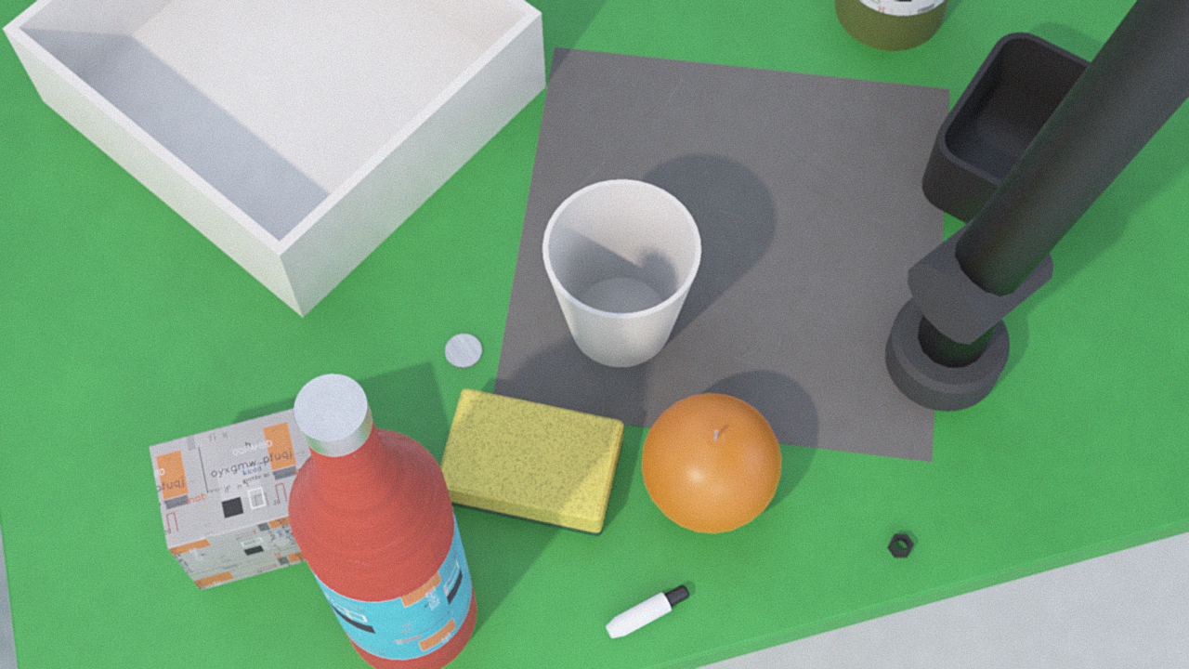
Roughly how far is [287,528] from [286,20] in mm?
394

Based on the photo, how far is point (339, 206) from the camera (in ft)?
3.164

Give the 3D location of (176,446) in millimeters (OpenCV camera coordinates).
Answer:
(-232, 62, 894)

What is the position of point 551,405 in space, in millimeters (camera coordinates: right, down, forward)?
(-26, 44, 988)

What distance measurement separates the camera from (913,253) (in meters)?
1.032

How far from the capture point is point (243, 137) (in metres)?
1.071

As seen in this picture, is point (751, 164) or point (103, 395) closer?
point (103, 395)

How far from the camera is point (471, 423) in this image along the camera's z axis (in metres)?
0.951

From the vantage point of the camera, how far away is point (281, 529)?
0.891 meters

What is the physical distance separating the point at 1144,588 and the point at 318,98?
121.6 cm

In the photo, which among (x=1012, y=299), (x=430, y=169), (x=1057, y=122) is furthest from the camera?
(x=430, y=169)

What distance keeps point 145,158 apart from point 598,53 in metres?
0.310

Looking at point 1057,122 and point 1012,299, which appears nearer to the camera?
point 1057,122

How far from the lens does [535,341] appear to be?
1007 millimetres

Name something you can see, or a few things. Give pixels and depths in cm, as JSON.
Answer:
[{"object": "nut", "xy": [904, 539], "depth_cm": 94.5}, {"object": "sponge", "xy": [531, 462], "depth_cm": 94.0}]

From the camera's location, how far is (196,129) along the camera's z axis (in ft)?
3.525

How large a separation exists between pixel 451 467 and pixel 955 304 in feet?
0.988

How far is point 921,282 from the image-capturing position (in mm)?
892
